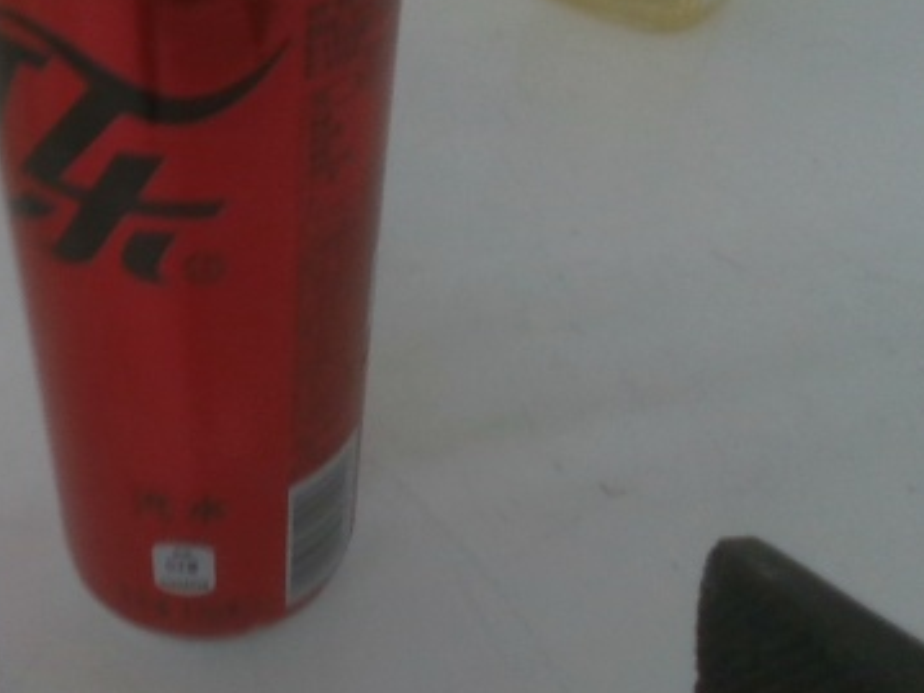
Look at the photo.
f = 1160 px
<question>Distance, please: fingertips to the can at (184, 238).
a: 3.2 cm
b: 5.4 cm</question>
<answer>b: 5.4 cm</answer>
